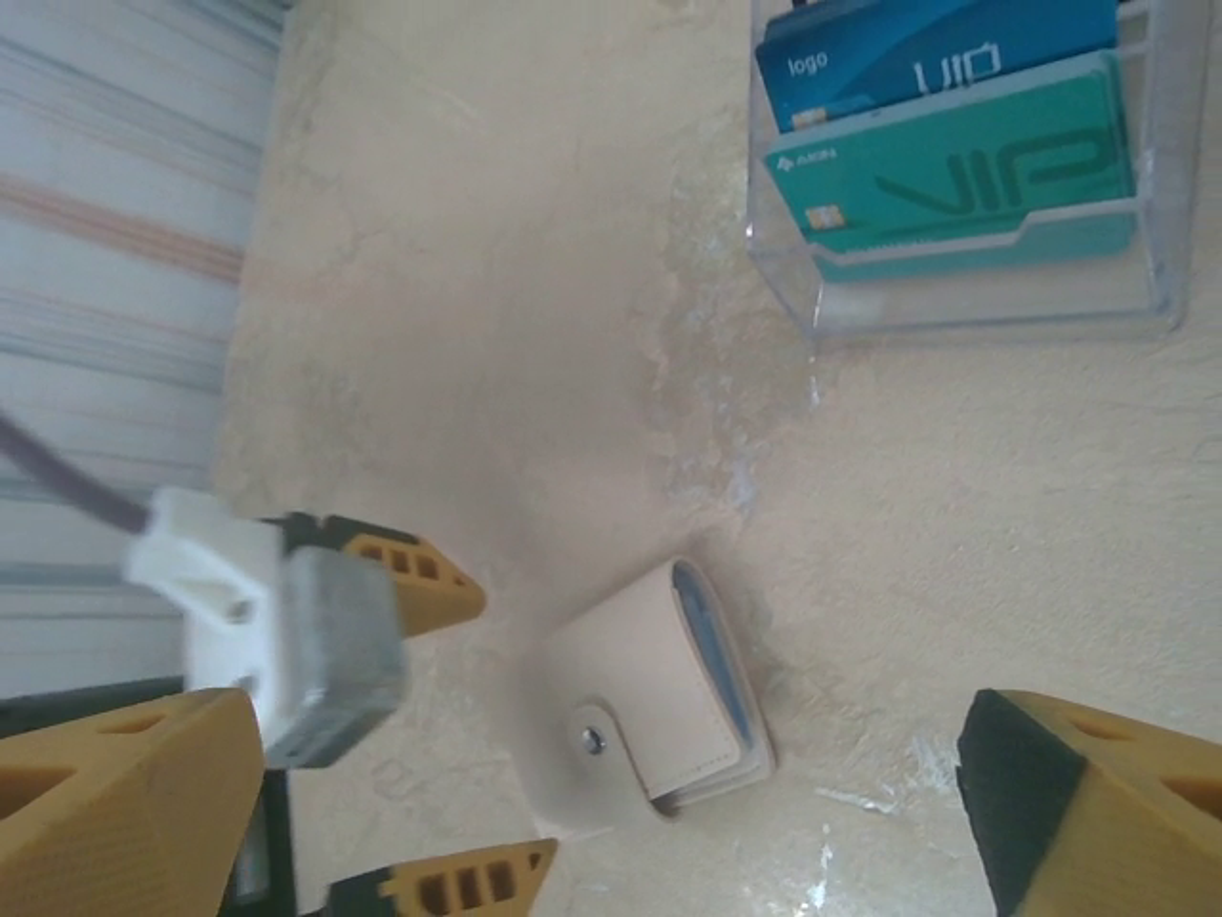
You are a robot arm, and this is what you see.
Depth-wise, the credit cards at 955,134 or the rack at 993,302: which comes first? The credit cards sits closer.
